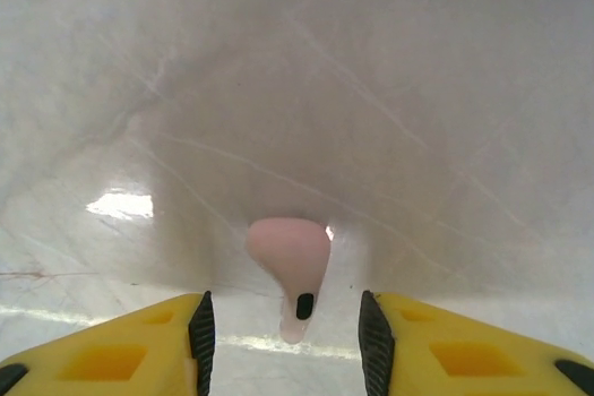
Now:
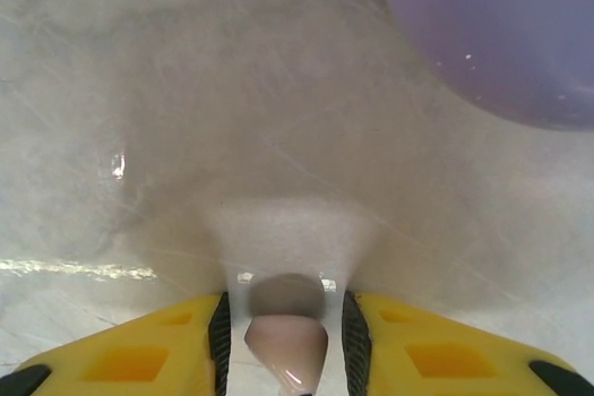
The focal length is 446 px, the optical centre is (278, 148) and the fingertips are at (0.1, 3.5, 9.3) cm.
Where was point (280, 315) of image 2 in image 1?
[284, 219]
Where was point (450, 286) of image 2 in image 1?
[456, 204]
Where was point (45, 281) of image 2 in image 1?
[53, 168]
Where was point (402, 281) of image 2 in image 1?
[408, 193]
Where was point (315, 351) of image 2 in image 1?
[318, 257]
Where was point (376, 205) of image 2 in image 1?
[387, 97]
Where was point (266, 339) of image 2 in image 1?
[268, 246]
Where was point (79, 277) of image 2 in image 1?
[88, 166]
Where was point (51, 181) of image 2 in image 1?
[77, 49]
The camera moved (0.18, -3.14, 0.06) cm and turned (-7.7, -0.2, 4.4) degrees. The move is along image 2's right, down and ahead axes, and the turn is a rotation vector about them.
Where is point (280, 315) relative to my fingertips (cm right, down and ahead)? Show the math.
In image 1: (284, 219)
Lens distortion: small
Corrected for the turn = (284, 219) rotated by (7.7, 0.2, -4.4) degrees = (289, 158)
Parallax in y = 158 − 315 = -157 px
Pixels from centre = 158 − 148 = 10 px
Depth = (focal length × move down − pixels from centre × move ahead) ÷ parallax = (446 × (-3.14) − 10 × 0.06) ÷ (-157) = (-1400.44 − 0.6) ÷ (-157) = -1401.04 ÷ (-157) = 8.9 cm
Right of the camera = (x − centre x) × depth ÷ focal length = (280 − 278) × 8.9 ÷ 446 = 0.0 cm
Down from the camera = (y − centre y) × depth ÷ focal length = (315 − 148) × 8.9 ÷ 446 = 3.3 cm
From the fingertips = (right, down, depth) − fingertips = (0.0, 3.3, 8.9) − (0.1, 3.5, 9.3) = (-0.1, -0.2, -0.4) cm
Between the fingers? yes
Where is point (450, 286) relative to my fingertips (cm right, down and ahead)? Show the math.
In image 1: (456, 204)
Lens distortion: small
Corrected for the turn = (456, 204) rotated by (7.7, 0.2, -4.4) degrees = (458, 130)
Parallax in y = 130 − 286 = -156 px
Pixels from centre = 130 − 148 = -18 px
Depth = (focal length × move down − pixels from centre × move ahead) ÷ parallax = (446 × (-3.14) − (-18) × 0.06) ÷ (-156) = (-1400.44 − (-1.08)) ÷ (-156) = -1399.36 ÷ (-156) = 9.0 cm
Right of the camera = (x − centre x) × depth ÷ focal length = (450 − 278) × 9.0 ÷ 446 = 3.5 cm
Down from the camera = (y − centre y) × depth ÷ focal length = (286 − 148) × 9.0 ÷ 446 = 2.8 cm
From the fingertips = (right, down, depth) − fingertips = (3.5, 2.8, 9.0) − (0.1, 3.5, 9.3) = (3.4, -0.7, -0.3) cm
Between the fingers? maybe
